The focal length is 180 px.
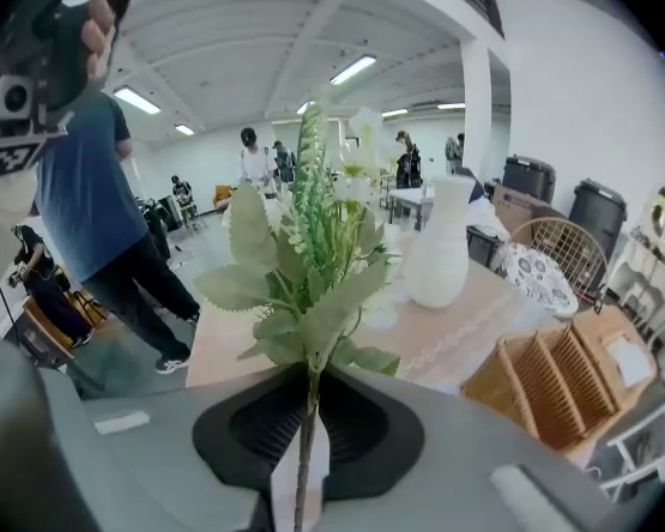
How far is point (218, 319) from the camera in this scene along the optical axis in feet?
0.973

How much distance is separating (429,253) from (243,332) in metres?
0.322

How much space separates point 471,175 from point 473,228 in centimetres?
48.7

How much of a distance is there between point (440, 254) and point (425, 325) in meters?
0.111

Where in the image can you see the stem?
[307,453]

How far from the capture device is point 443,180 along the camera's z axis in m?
0.215

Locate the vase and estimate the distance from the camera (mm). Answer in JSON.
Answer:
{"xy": [437, 255], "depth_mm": 247}

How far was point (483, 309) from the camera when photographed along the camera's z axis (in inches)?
10.80

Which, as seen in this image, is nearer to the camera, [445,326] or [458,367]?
[458,367]

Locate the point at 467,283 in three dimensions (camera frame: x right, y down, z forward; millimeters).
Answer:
(285, 33, 337)

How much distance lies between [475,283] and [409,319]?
193mm

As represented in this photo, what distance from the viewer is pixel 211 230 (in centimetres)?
377.8

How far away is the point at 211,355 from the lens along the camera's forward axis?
23.0cm

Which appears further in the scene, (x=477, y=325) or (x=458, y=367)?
(x=477, y=325)

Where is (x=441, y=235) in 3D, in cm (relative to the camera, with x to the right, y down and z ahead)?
(15.4, -4.4, 23.8)

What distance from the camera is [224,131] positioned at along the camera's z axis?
162.70 inches

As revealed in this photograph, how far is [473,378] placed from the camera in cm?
17.3

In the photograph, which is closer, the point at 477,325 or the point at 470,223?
the point at 477,325

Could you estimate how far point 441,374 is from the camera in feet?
0.635
